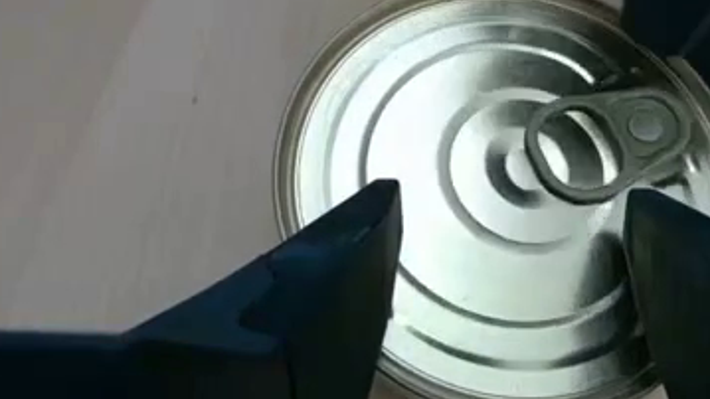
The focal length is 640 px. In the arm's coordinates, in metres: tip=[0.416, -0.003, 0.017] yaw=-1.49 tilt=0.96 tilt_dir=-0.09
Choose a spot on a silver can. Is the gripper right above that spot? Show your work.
Silver can: pixel (513, 342)
Spot straight below the gripper: (503, 227)
Offset right in the image: about 0.001 m
Offset up in the image: about -0.019 m
Image right, in the arm's axes = (cos(yaw), sin(yaw)) = (cos(-1.49), sin(-1.49)) = (0.081, -0.997)
Image up, in the arm's axes = (-sin(yaw), cos(yaw)) = (0.997, 0.081)
Move = offset right * image right + offset up * image up = 0.001 * (0.081, -0.997) + (-0.019) * (0.997, 0.081) = (-0.019, -0.003) m
Goal = tip + move = (0.416, -0.003) + (-0.019, -0.003) = (0.397, -0.006) m
Length of the move = sqrt((-0.019)^2 + (-0.003)^2) = 0.019 m
Lined up (within 0.02 m)? 0.019 < 0.02, so yes
